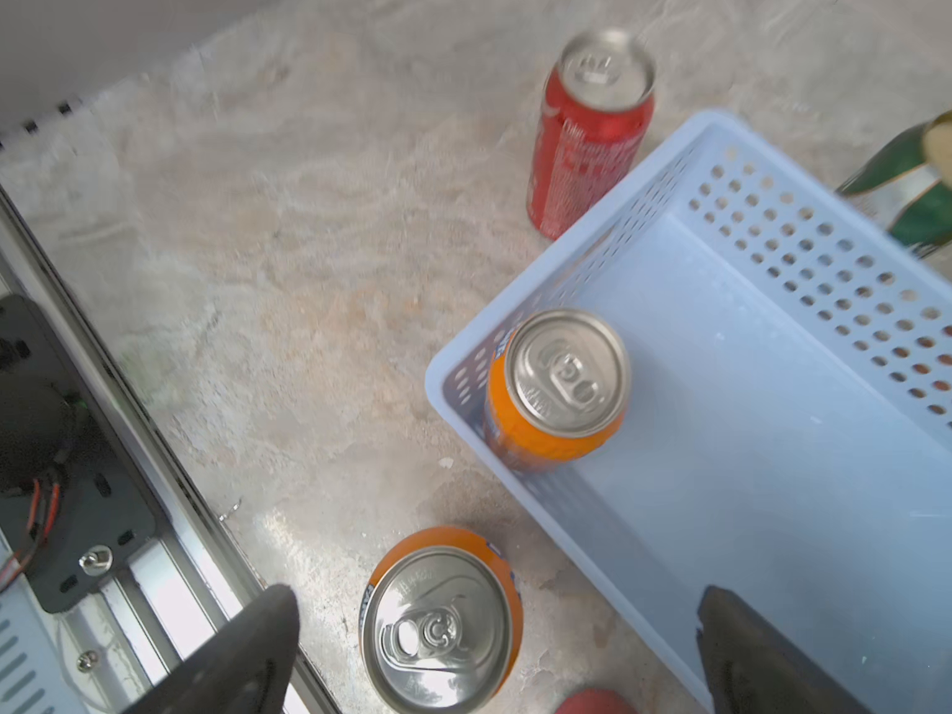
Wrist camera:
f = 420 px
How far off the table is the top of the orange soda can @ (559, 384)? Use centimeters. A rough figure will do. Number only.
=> 12
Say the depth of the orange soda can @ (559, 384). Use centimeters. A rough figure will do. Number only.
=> 18
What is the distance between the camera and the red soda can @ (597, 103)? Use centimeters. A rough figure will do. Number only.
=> 23
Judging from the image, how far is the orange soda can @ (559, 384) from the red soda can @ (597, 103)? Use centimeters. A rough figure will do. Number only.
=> 15
